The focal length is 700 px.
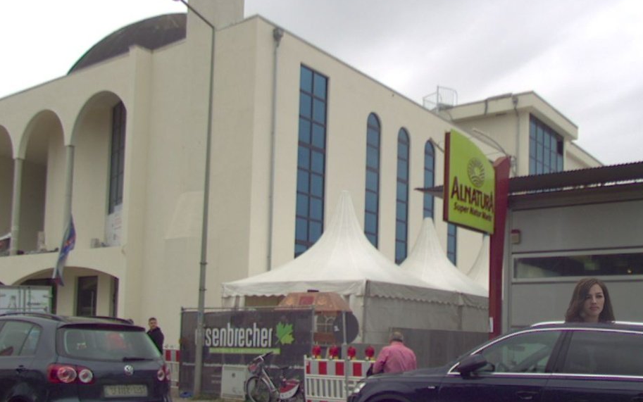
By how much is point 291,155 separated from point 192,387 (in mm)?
17950

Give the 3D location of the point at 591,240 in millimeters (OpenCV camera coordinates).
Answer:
(5988, 865, 15665)

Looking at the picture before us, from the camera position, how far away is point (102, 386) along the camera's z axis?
6784 mm

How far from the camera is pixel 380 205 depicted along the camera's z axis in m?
29.5

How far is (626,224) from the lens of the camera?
15.3m

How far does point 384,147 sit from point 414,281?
37.0 ft

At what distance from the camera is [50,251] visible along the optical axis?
32.5m

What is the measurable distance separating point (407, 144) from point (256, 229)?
11.0 m

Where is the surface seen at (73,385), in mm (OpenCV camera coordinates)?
(-2454, 1769, 6773)

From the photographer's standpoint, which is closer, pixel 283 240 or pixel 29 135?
pixel 283 240

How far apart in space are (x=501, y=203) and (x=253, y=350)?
19.8 ft

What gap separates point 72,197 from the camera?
31686 mm

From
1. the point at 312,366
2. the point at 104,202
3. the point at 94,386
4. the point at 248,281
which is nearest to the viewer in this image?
the point at 94,386

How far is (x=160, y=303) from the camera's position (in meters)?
25.2

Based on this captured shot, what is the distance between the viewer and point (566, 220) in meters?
16.1

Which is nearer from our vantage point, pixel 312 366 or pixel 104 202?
pixel 312 366

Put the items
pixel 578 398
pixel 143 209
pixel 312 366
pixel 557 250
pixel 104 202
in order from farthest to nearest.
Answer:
1. pixel 104 202
2. pixel 143 209
3. pixel 557 250
4. pixel 312 366
5. pixel 578 398

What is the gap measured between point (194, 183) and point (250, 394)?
1190 centimetres

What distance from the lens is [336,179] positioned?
88.9 ft

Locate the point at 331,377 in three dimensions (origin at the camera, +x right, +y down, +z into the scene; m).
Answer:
(0.18, 3.24, 13.06)

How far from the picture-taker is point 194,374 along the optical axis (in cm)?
767

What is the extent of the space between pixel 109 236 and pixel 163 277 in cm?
695

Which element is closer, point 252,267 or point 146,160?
point 252,267
